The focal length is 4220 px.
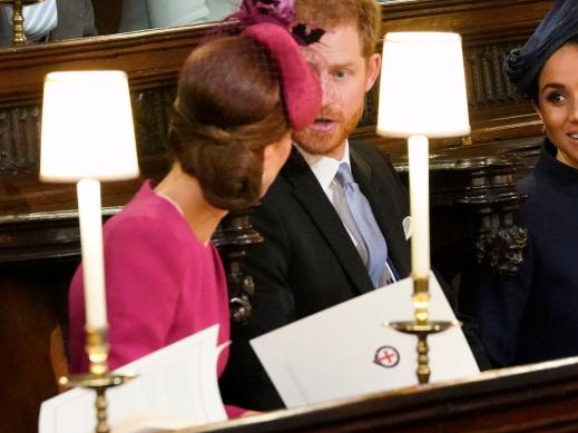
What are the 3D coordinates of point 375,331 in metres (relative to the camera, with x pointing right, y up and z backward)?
(0.15, -0.20, -7.35)

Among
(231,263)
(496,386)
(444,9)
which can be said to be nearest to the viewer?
(496,386)

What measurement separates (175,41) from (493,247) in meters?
0.81

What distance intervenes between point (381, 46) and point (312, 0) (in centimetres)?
150

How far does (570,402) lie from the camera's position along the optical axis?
6918 millimetres

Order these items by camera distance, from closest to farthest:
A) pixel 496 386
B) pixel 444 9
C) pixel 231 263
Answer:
1. pixel 496 386
2. pixel 231 263
3. pixel 444 9

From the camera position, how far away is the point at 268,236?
326 inches

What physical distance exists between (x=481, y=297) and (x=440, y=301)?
146cm

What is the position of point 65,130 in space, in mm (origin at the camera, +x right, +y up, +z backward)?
(-338, 130, -6378)

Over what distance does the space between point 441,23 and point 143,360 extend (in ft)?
11.1

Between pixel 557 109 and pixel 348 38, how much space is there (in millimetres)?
889

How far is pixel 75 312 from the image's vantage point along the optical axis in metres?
7.33

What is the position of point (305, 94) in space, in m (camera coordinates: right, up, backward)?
(0.03, 0.21, -7.41)

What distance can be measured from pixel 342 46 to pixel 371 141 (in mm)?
1389

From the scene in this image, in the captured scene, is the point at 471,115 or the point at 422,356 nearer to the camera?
the point at 422,356

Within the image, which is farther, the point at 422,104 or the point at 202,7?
the point at 202,7

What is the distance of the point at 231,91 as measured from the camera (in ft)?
24.0

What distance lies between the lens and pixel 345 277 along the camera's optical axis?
8300 mm

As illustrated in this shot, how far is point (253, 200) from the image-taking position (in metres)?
7.37

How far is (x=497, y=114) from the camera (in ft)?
33.2

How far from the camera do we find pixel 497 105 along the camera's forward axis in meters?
10.1

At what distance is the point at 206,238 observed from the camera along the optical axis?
7.57m

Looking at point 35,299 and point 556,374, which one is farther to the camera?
point 35,299
